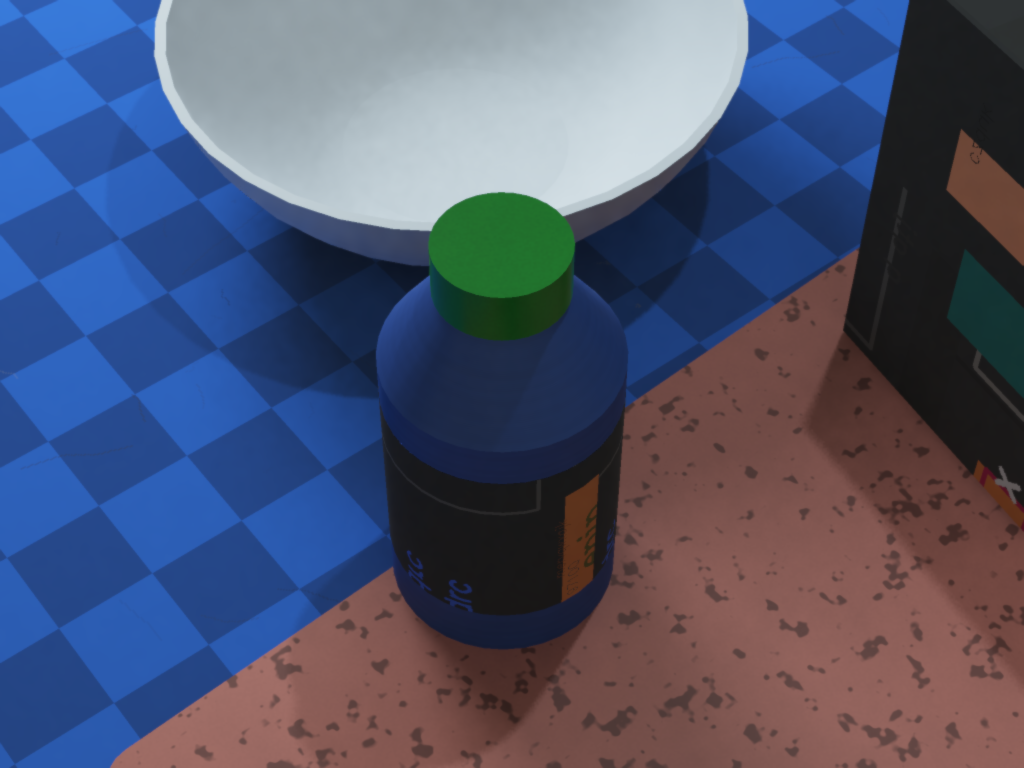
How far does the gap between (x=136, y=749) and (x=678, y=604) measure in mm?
133

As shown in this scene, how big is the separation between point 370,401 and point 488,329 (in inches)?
4.93

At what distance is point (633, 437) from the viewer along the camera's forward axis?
50.3 centimetres

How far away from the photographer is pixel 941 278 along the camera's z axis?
0.471 metres

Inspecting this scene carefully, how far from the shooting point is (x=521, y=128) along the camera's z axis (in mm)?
573

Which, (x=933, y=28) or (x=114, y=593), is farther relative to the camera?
(x=114, y=593)

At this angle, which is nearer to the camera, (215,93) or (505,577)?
(505,577)

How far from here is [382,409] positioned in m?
0.422

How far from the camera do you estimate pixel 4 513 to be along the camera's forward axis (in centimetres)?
48.8

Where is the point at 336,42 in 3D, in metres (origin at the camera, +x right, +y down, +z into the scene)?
(-0.054, -0.104, 0.587)

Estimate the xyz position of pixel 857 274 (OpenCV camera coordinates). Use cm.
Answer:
(9.1, -2.9, 50.7)

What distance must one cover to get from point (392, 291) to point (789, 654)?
0.508ft

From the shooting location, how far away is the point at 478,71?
23.22 inches

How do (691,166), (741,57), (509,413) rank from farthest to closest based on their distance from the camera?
(691,166), (741,57), (509,413)

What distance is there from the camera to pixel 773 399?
0.511 meters

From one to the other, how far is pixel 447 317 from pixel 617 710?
0.112 m

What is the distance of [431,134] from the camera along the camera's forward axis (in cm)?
57.2
